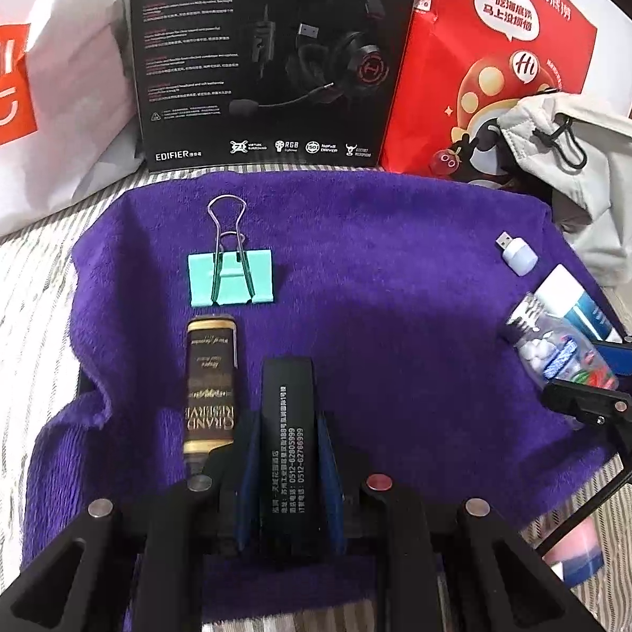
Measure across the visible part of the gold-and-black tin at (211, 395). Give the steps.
True size ≈ 2.0 cm
Edge pixels: (185, 395), (235, 396)
Size in the image = sqrt((235 - 185)^2 + (396 - 395)^2) = 50 px
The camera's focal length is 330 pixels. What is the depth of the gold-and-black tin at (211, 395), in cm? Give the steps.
Distance from the camera = focal length * true size / size in the image = 330 * 2.0 / 50 = 13.2 cm
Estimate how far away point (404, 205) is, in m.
0.199
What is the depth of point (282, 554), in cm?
9.3
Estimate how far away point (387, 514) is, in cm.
6.5
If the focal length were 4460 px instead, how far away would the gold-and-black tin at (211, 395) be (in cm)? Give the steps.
Distance from the camera = focal length * true size / size in the image = 4460 * 2.0 / 50 = 178.4 cm
